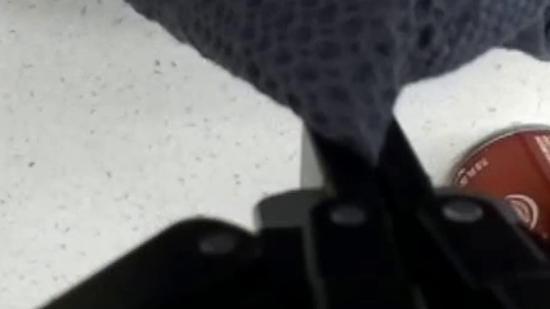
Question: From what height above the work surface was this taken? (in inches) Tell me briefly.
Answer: The lens's height over the work surface is 10.2 inches.

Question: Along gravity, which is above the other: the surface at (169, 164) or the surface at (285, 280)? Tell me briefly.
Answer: The one that's higher is the surface at (285, 280).

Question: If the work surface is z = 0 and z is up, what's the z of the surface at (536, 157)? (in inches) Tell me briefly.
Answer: Measured up from the work surface, the surface at (536, 157) is at 0.8 inches.

